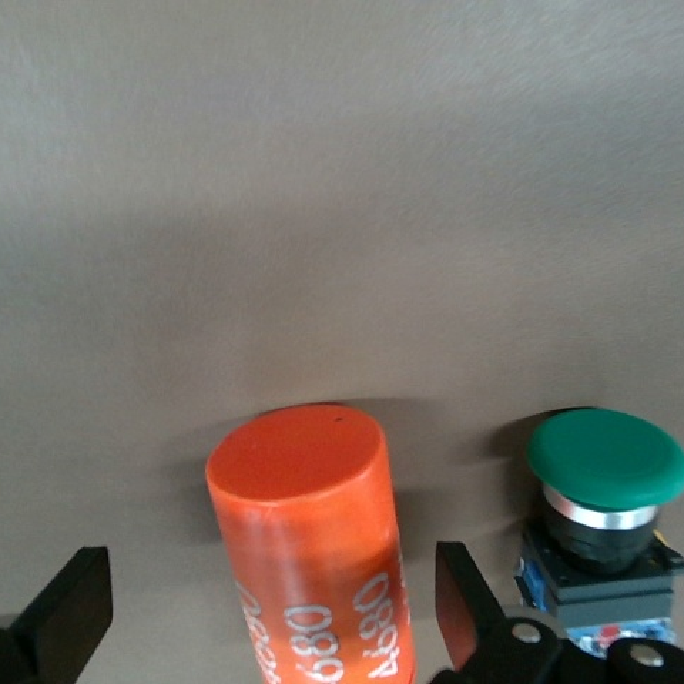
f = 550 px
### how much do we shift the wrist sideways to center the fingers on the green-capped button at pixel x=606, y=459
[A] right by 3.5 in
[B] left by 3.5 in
A

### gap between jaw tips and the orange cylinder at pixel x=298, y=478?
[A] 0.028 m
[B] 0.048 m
B

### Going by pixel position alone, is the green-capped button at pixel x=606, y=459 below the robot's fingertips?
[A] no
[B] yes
A

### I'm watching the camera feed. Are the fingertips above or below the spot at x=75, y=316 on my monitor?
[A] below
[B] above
A

